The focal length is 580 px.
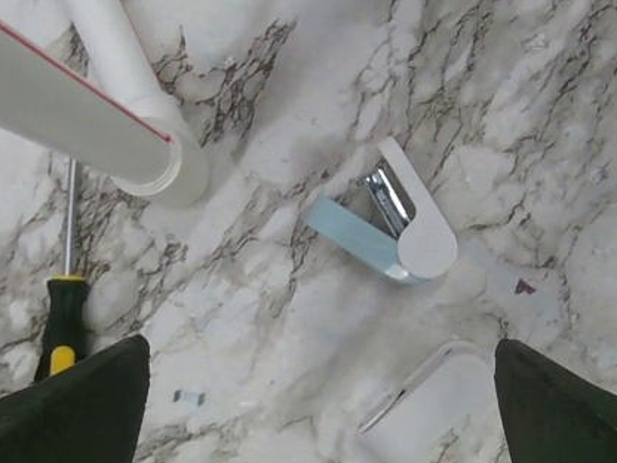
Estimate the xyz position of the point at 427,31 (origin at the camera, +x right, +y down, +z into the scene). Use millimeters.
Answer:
(58, -96, 284)

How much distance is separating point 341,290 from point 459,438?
0.089 m

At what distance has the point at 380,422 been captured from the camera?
0.787 ft

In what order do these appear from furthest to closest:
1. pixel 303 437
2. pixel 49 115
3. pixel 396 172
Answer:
1. pixel 303 437
2. pixel 396 172
3. pixel 49 115

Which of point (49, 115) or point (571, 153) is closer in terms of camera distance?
point (49, 115)

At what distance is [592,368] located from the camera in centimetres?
25.5

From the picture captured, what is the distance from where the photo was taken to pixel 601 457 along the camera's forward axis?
0.272ft

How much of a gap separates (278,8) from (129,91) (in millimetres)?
84

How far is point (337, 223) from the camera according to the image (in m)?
0.259

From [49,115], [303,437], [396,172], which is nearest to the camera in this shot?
[49,115]

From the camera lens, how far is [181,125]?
272 mm

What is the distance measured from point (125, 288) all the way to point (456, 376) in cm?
16.9

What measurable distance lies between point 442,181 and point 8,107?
0.606 feet

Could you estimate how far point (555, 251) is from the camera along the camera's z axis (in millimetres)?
263

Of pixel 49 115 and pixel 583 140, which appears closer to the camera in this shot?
pixel 49 115

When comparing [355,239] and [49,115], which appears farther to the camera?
[355,239]

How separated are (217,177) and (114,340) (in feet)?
0.317

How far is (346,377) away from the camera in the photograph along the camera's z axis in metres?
0.274

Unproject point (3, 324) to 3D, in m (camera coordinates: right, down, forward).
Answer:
(-0.157, 0.048, 0.306)

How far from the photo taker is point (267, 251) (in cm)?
28.7

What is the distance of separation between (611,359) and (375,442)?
116mm

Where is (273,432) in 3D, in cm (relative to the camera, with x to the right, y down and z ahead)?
(-1.7, 9.8, 27.7)

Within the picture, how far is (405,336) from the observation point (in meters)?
0.271
